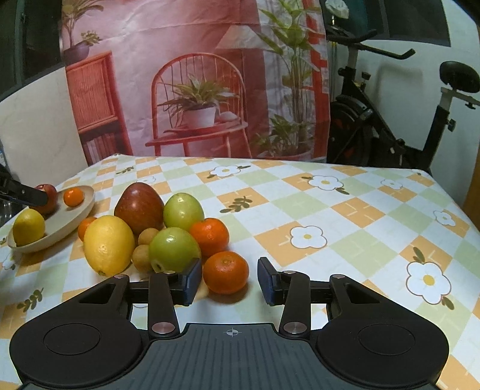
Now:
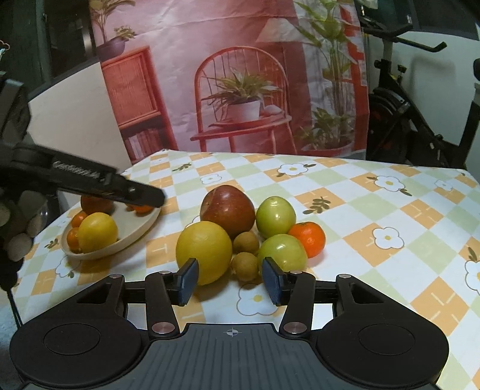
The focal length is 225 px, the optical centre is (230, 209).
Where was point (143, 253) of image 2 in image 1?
[70, 248]
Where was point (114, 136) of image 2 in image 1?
[74, 140]
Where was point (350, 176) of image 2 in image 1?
[283, 177]
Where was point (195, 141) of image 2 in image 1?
[150, 147]
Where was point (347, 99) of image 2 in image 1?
[307, 106]
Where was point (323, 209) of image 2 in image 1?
[242, 208]
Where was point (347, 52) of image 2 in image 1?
[309, 59]
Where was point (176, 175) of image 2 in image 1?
[118, 178]
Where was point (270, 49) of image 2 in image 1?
[229, 56]
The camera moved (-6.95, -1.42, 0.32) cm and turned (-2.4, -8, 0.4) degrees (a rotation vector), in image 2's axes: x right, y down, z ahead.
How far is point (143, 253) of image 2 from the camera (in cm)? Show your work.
Same point in image 1: (70, 248)
Lens distortion: too large to triangulate
Depth ≈ 27.7 cm
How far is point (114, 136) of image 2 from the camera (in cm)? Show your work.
Same point in image 1: (74, 140)
Lens distortion: too large to triangulate
Depth ≈ 106.7 cm
